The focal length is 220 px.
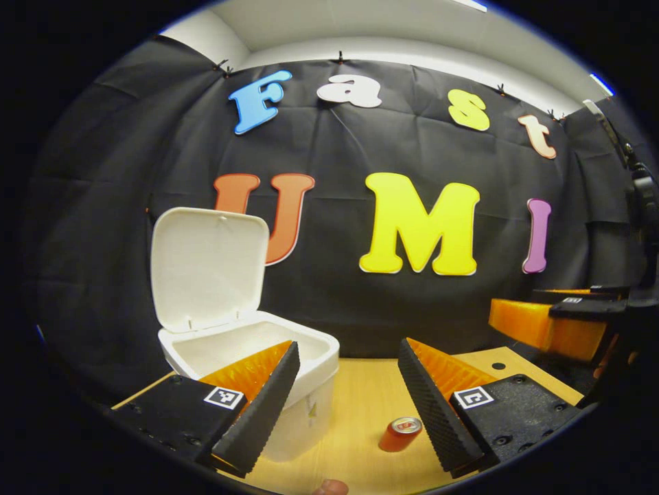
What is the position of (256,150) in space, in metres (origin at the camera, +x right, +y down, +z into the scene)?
(-0.233, -0.336, 0.594)

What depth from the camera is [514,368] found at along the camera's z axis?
40.3cm

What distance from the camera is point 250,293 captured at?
0.359 metres

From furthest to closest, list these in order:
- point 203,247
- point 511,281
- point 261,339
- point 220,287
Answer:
point 511,281
point 261,339
point 220,287
point 203,247

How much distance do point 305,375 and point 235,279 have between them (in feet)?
0.669

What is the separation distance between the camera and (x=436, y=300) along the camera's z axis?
0.534 meters

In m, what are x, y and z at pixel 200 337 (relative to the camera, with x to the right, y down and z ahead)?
(-0.192, 0.144, 0.253)

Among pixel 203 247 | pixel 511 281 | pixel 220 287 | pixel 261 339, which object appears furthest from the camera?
pixel 511 281

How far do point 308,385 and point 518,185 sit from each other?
834mm

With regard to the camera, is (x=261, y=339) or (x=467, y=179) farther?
(x=467, y=179)

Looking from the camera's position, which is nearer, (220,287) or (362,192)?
(220,287)

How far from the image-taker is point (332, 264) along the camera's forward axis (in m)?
0.555

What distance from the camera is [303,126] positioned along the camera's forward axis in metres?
0.606

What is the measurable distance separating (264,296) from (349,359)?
340 mm

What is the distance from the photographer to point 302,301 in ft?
1.818

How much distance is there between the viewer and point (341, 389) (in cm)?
45.0

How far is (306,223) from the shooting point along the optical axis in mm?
566

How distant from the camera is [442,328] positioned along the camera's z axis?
1.798 feet

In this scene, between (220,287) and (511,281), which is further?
(511,281)

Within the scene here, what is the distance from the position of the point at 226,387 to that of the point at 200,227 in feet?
0.763

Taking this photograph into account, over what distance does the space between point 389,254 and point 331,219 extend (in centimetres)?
18.1

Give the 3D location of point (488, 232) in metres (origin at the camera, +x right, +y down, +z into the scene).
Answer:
(0.458, -0.055, 0.515)

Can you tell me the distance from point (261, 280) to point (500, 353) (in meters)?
0.829
